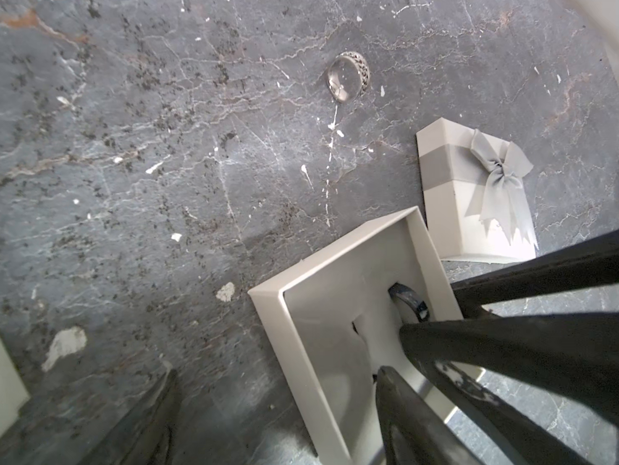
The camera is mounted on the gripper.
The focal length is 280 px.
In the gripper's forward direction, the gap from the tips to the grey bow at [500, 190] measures 9 cm.
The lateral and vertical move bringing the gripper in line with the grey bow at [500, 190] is 13 cm right and 3 cm up.
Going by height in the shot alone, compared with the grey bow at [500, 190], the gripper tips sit lower.
